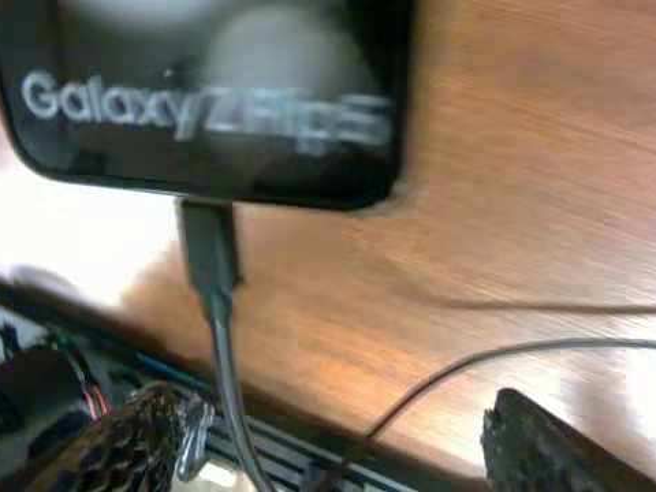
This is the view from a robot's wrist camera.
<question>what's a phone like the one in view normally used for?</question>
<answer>It's normally used for calls, messages and running apps.</answer>
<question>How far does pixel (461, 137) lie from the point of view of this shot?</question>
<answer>9.8 inches</answer>
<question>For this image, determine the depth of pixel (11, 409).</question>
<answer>12.2 inches</answer>
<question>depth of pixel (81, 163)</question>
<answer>2.9 inches</answer>
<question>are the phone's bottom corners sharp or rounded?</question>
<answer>The phone's bottom corners are rounded.</answer>
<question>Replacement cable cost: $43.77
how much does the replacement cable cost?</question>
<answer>The replacement cable costs $43.77.</answer>
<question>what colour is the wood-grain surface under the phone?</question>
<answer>The wood-grain surface is brown.</answer>
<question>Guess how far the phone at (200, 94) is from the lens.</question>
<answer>2.5 inches</answer>
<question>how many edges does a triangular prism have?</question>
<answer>A triangular prism has nine edges.</answer>
